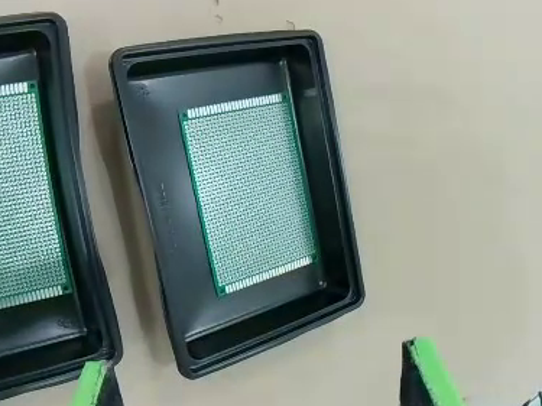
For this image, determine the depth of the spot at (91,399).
Approx. 11.8 cm.
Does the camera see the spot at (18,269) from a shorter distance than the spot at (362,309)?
Yes.
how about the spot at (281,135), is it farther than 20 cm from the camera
Yes.
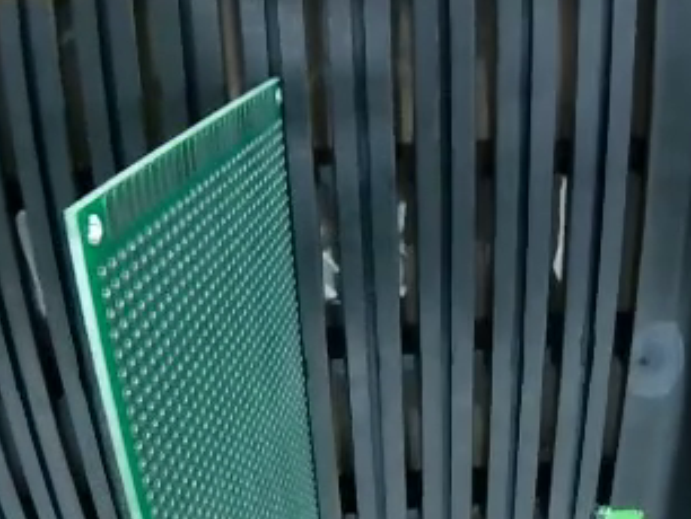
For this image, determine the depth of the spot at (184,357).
Approx. 10.9 cm.
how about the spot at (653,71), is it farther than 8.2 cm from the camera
Yes.
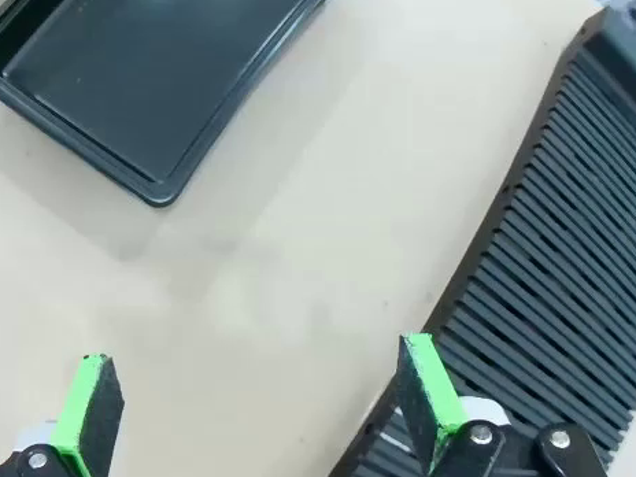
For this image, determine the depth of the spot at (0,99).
Approx. 20.1 cm.
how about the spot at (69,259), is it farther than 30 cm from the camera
No.
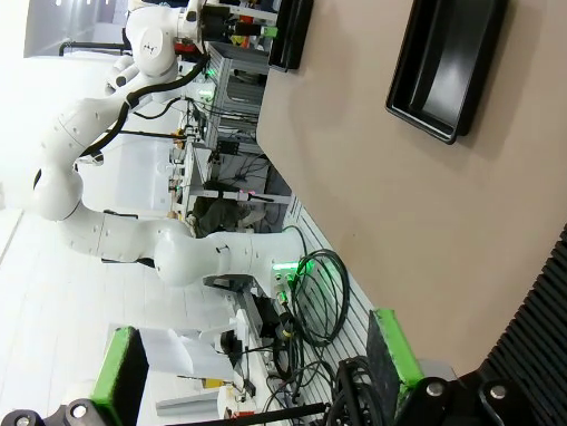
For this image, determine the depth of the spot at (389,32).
Approx. 53.2 cm.
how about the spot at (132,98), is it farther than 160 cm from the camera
No.
